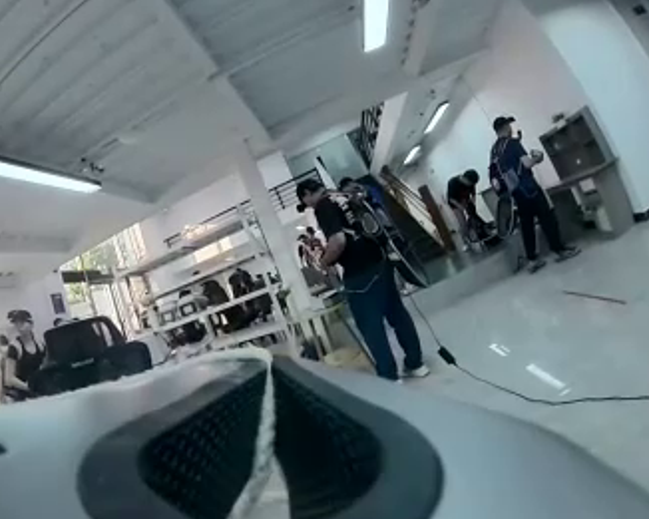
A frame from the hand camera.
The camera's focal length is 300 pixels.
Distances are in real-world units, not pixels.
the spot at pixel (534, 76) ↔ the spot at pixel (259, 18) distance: 10.3 ft
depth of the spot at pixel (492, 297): 10.0 ft
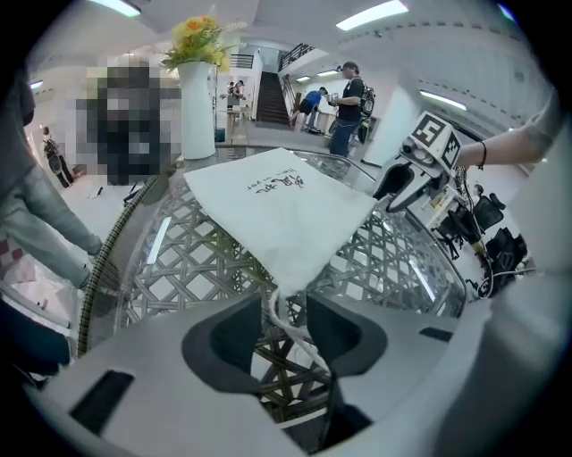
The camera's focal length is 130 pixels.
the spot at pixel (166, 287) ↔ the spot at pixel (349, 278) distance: 0.7 ft
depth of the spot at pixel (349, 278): 0.5 ft
